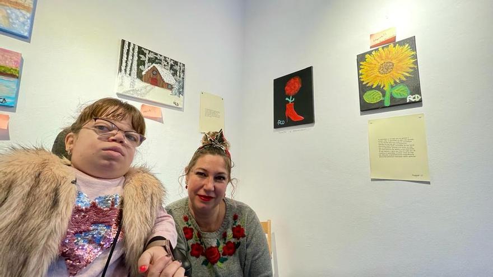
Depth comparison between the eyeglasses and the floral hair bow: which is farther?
The floral hair bow.
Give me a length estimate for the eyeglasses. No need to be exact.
About 153 mm.
